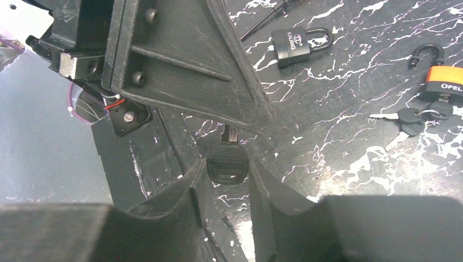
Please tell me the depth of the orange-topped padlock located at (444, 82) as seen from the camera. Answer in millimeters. Depth: 278 mm.
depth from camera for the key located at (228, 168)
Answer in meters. That's 0.15 m.
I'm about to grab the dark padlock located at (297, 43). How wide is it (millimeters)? Close to 51 mm.
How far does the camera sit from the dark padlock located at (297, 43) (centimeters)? Roughly 34 cm from the viewpoint.
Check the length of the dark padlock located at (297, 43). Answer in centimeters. My estimate is 9 cm.
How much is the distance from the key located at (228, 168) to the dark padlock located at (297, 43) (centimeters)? Looks like 26 cm.
